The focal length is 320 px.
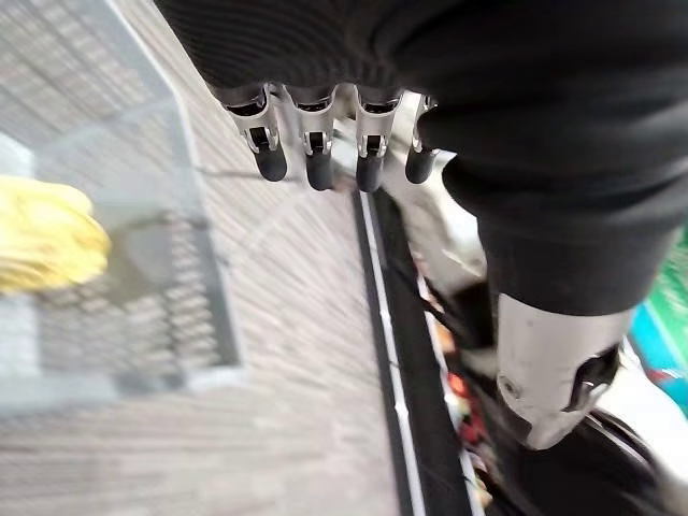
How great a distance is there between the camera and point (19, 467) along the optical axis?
232 mm

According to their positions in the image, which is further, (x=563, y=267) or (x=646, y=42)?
(x=563, y=267)

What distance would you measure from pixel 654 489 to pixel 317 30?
0.22 m

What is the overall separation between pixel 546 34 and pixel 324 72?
0.05m

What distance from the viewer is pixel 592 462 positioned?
16.6 centimetres

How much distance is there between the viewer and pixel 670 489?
14.3 cm

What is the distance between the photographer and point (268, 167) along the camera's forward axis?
0.17 meters

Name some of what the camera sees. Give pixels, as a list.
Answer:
- cabbage [43,232]

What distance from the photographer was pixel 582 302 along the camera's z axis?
9.3cm

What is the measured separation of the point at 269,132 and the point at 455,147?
100mm

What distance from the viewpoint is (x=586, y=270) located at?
86 mm

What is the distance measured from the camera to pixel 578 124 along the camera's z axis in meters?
0.05

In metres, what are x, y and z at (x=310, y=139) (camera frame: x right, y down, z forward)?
(-0.022, -0.066, 0.167)

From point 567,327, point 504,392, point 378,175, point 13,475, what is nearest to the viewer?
point 567,327

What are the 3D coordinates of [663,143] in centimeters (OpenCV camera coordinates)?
(5.1, -2.0, 5.3)

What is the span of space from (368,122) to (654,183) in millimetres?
105

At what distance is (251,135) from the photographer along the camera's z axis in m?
0.14

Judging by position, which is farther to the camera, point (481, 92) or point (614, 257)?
point (614, 257)
